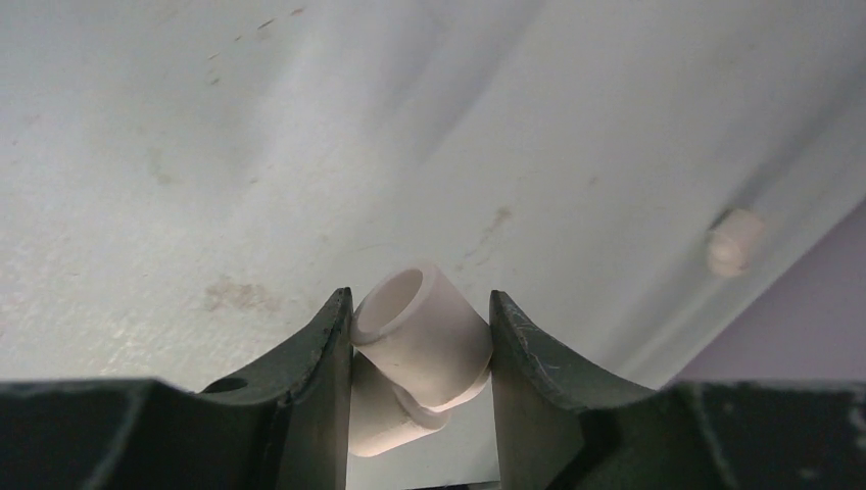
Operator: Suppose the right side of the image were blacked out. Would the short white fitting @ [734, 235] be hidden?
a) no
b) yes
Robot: b
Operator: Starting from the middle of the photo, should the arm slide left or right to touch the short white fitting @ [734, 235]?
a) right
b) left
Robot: a
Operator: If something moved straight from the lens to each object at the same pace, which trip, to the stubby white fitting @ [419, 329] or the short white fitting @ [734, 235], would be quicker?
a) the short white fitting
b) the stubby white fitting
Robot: b
